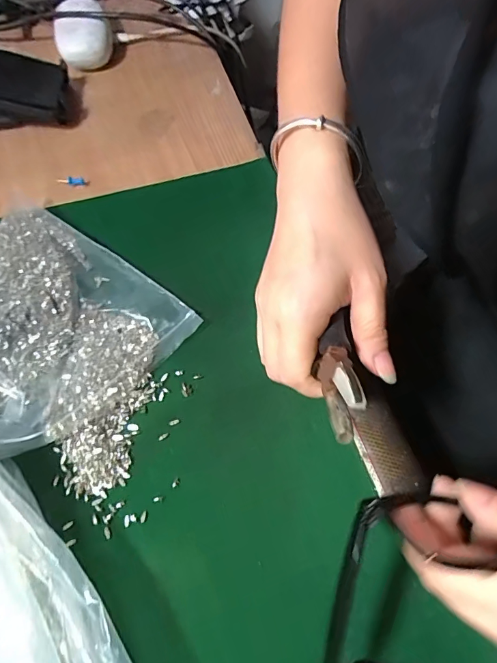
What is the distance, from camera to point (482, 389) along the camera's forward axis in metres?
0.313

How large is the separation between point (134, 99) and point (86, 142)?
2.91 inches

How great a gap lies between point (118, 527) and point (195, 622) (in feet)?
0.237

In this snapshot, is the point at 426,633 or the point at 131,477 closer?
the point at 426,633

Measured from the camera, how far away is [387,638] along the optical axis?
228 mm

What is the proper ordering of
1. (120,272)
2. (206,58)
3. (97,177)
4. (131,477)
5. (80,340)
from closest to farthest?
1. (131,477)
2. (80,340)
3. (120,272)
4. (97,177)
5. (206,58)

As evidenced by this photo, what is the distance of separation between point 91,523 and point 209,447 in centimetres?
8.4

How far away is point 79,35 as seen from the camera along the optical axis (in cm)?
46.2

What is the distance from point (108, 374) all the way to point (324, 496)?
17.0cm

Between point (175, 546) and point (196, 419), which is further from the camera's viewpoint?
point (196, 419)

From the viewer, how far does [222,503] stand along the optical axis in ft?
0.890

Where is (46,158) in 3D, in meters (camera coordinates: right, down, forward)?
(-0.182, -0.158, 0.416)

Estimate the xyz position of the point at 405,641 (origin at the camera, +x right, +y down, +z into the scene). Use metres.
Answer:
(0.090, 0.178, 0.227)

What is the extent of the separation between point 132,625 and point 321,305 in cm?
20.8

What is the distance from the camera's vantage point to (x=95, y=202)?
39.2 centimetres

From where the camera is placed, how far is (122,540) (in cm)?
26.3

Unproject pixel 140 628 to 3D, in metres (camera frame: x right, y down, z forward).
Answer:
(-0.060, 0.168, 0.238)

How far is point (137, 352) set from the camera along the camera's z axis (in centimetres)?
31.5

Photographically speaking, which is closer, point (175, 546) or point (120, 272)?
point (175, 546)

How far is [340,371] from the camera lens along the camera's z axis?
0.625 feet

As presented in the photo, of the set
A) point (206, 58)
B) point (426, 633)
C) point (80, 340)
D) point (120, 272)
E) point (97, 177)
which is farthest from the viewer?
point (206, 58)

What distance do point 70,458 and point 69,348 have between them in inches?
2.94

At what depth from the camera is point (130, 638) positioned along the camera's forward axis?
0.774ft
